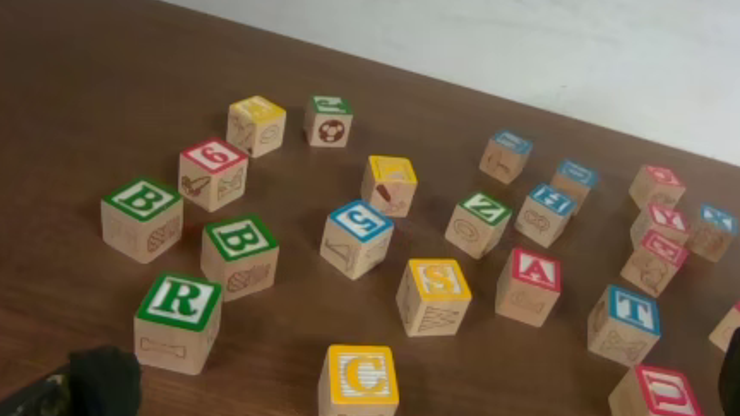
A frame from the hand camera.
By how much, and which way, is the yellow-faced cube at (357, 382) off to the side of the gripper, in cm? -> 2.4 cm to the left
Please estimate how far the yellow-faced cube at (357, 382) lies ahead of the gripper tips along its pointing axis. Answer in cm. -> 10.5 cm
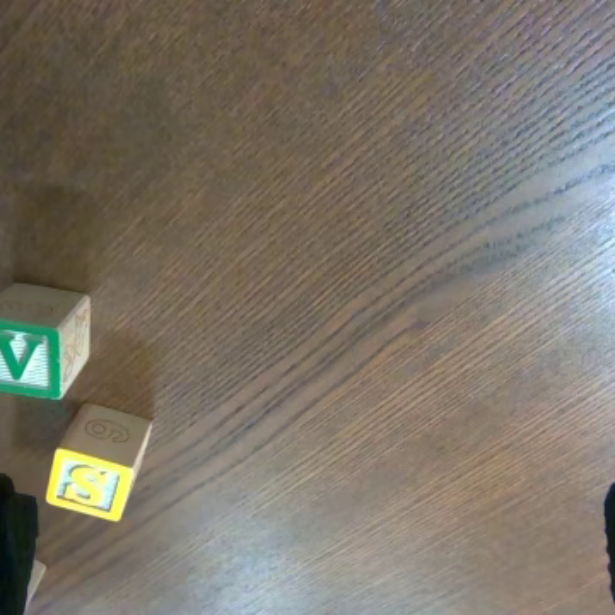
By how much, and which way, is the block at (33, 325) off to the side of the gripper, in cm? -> 8.9 cm to the left
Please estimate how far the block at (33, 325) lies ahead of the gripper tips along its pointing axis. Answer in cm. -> 9.6 cm
